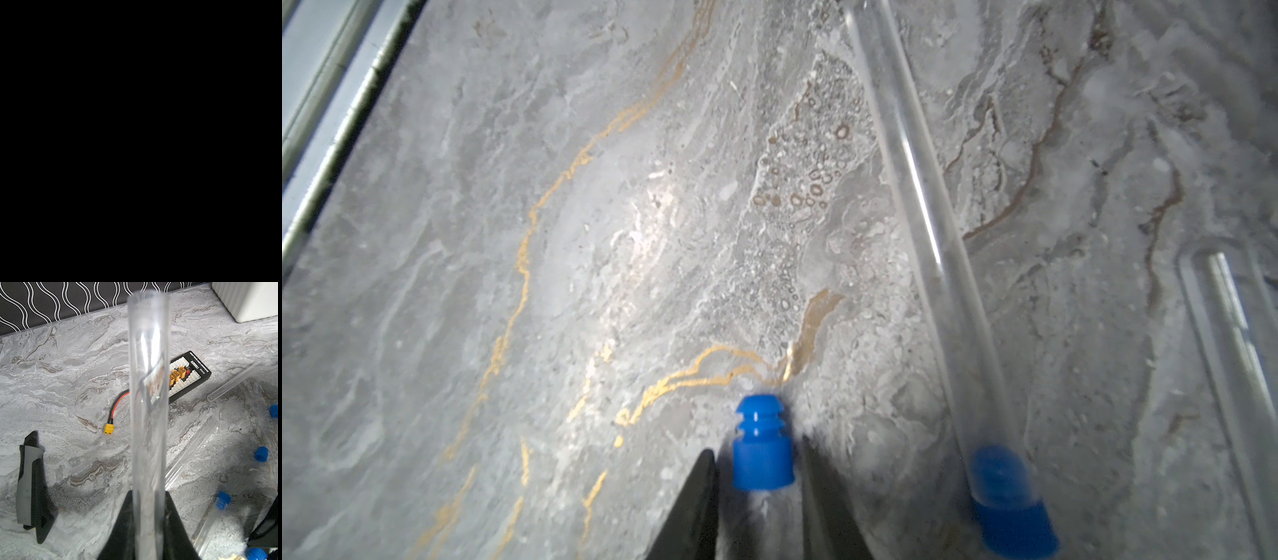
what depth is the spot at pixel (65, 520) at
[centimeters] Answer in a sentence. It's roughly 23.5 cm from the lens.
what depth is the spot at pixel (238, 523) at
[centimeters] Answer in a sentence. The spot at pixel (238, 523) sits about 21.3 cm away.
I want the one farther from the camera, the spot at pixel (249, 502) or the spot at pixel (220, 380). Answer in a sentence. The more distant is the spot at pixel (220, 380).
